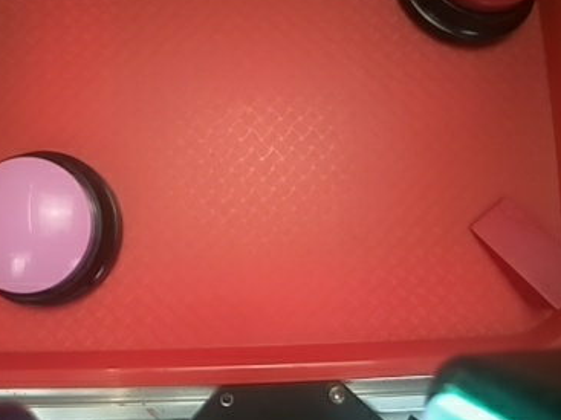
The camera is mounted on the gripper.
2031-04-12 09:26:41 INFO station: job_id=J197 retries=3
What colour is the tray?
The tray is red.
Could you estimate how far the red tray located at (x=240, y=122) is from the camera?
I'd estimate 302mm.
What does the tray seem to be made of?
The tray seems to be made of plastic.
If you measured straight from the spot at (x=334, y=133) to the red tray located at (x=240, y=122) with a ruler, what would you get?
Best guess: 56mm.
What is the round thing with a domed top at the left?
A push button
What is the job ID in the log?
The job ID is J197.
